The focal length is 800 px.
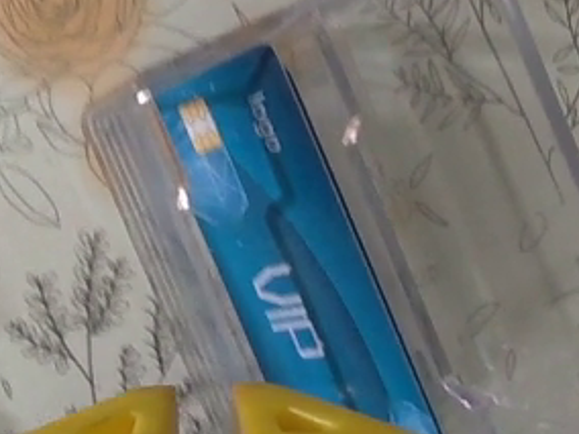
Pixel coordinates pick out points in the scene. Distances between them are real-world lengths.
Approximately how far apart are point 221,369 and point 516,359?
0.07m

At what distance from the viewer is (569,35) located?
8.02 inches

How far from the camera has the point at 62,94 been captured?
0.19m

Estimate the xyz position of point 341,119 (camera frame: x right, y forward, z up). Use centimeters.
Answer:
(0.9, 14.5, 1.8)

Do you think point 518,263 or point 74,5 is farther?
point 518,263

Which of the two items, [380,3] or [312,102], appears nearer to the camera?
[312,102]

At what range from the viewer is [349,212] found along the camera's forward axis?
0.15 m

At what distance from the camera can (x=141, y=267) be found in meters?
0.20

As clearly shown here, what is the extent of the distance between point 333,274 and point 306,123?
0.103ft

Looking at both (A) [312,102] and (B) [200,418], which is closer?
(A) [312,102]

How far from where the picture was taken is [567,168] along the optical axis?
207 mm

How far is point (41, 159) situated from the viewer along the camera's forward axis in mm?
192

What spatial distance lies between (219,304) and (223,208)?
4.1cm

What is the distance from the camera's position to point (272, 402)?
0.284 ft

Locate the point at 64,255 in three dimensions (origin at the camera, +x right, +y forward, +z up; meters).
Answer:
(-0.056, 0.195, -0.010)

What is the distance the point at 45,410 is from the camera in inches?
7.83

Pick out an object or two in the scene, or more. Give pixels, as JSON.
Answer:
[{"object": "clear box", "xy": [498, 202]}]
